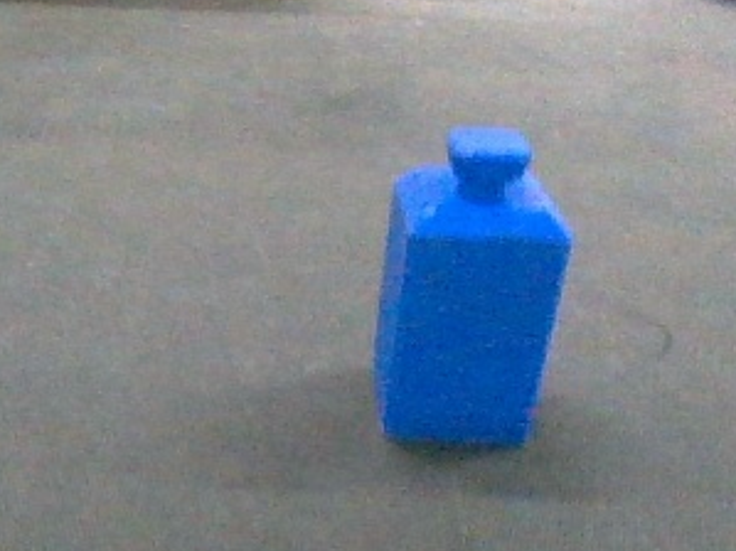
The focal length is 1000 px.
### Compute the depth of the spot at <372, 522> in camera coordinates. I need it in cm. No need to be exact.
27 cm

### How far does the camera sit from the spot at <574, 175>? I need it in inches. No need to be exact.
23 in

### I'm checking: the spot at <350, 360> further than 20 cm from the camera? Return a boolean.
true

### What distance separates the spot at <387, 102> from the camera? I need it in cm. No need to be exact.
73 cm

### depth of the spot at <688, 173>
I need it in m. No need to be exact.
0.61 m

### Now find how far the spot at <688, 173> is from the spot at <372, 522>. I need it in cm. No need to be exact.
41 cm

